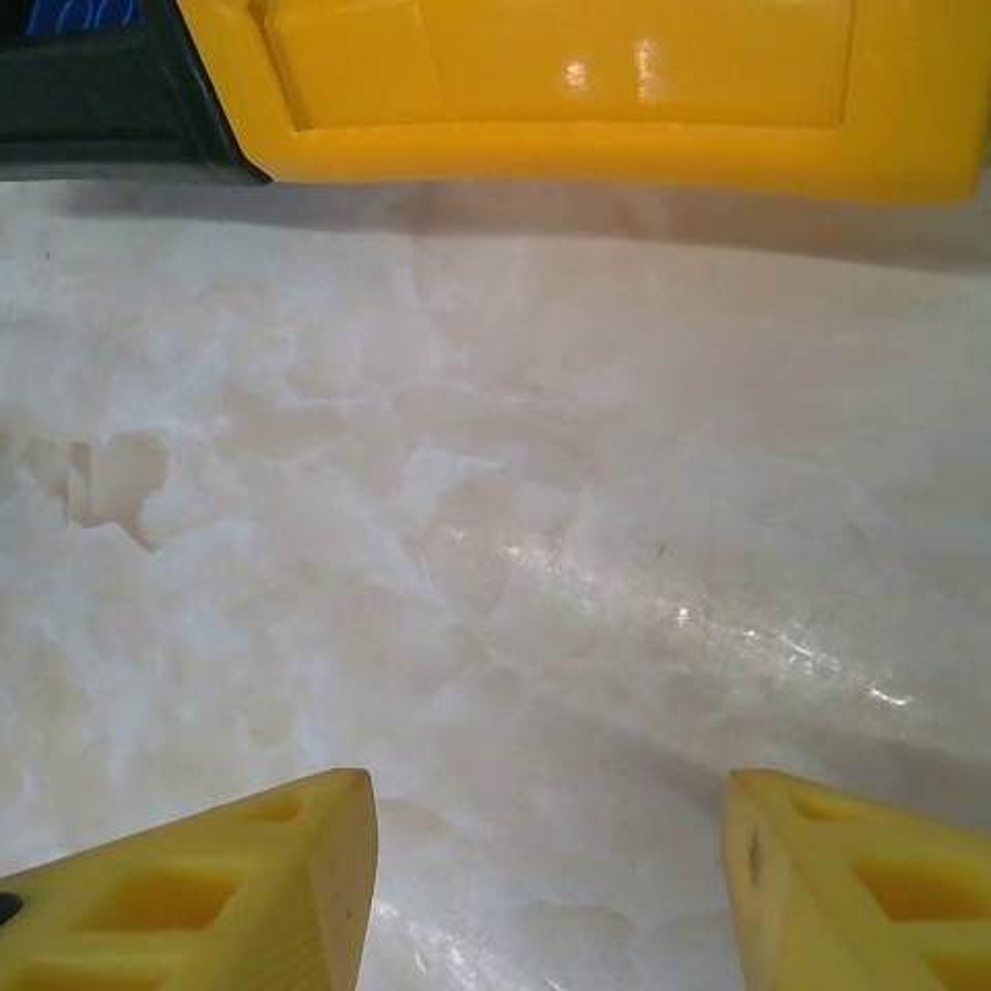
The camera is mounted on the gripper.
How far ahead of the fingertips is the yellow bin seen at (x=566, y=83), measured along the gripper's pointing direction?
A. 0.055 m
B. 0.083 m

A

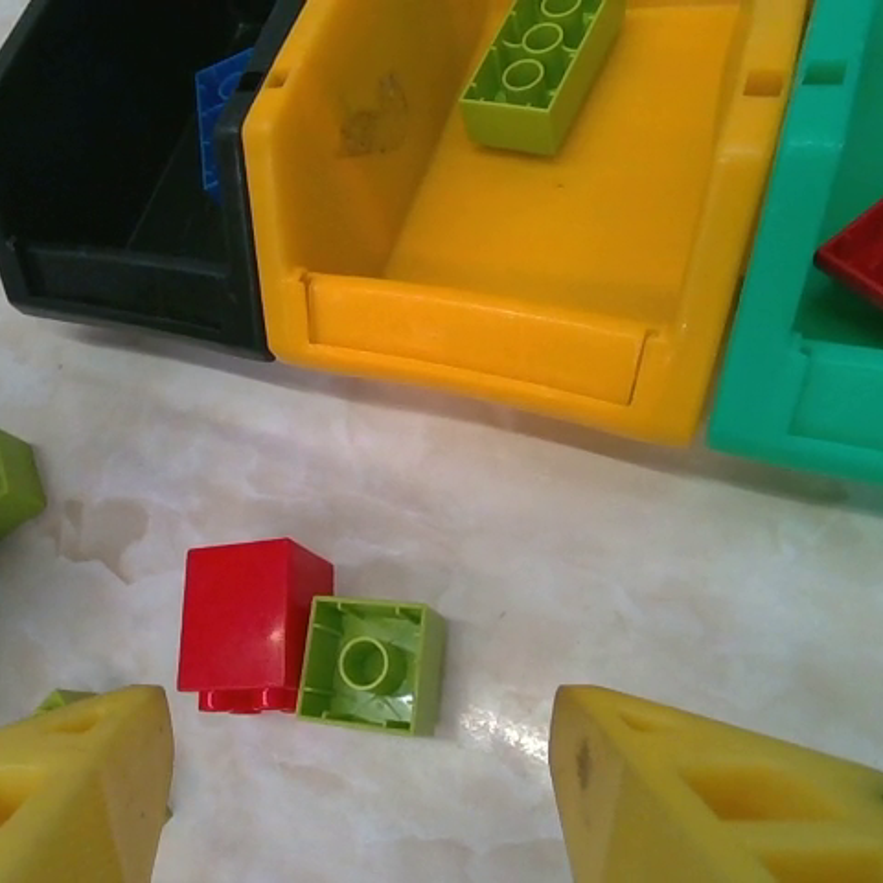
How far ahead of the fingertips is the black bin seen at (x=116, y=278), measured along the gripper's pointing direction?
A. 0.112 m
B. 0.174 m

B

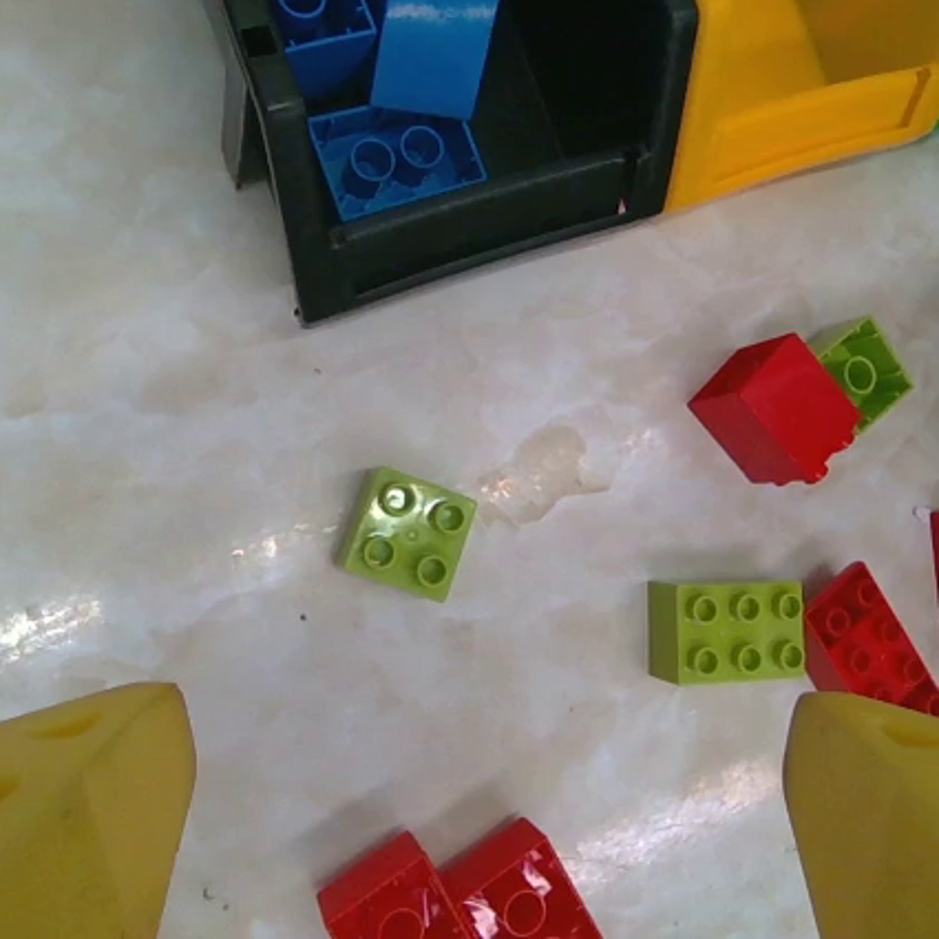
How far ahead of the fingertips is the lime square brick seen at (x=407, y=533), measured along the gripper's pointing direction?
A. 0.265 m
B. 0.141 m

B

